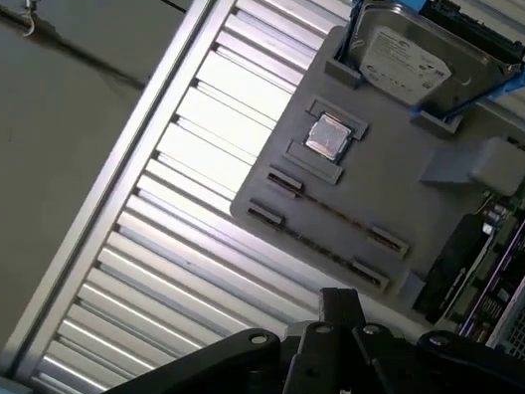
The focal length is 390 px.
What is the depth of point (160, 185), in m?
0.375
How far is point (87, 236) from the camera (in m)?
0.379
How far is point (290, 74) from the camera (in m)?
0.375
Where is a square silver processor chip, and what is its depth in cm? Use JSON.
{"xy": [328, 135], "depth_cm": 35.7}
